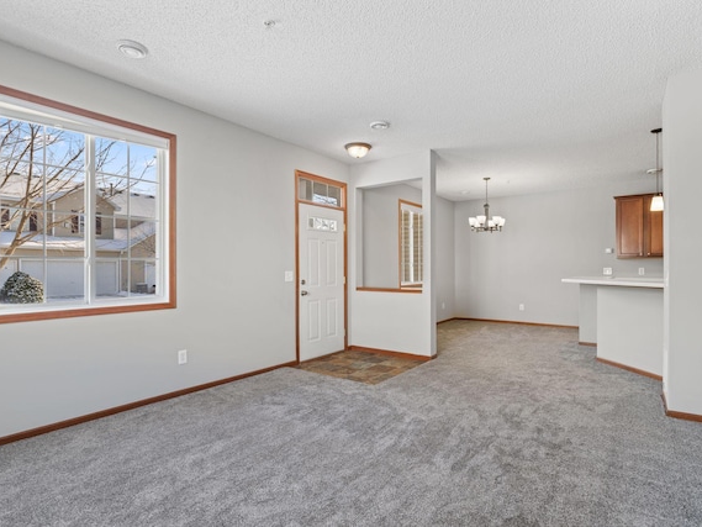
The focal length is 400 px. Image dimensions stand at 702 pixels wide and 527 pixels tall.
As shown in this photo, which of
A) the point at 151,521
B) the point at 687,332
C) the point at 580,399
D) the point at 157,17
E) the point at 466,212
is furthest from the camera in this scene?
the point at 466,212

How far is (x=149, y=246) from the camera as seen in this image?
12.2 ft

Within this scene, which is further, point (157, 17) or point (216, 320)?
point (216, 320)

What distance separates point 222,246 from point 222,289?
1.48 feet

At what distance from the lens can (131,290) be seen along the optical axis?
3602mm

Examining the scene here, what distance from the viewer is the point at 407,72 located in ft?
10.3

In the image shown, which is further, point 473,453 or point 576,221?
point 576,221

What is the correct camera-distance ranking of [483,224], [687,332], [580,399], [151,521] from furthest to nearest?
[483,224], [580,399], [687,332], [151,521]

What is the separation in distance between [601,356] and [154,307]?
5.08 metres

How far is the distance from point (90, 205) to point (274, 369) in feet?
8.32

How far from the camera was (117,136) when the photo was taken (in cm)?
342

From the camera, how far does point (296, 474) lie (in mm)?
2332

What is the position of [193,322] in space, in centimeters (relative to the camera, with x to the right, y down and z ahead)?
(-153, 58, 389)

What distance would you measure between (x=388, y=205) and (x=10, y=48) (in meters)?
4.95

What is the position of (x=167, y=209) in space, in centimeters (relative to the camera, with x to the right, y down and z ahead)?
(-171, -51, 373)

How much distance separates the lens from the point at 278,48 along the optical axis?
2.80 metres

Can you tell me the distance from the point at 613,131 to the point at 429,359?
3423mm

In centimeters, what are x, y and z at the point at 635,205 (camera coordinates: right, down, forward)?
(475, -97, 647)

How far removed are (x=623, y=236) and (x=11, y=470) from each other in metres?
8.06

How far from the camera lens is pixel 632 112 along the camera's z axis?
385 cm

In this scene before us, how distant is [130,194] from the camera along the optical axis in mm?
3581

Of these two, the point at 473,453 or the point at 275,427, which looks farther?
the point at 275,427

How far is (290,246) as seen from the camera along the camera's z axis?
16.3 feet
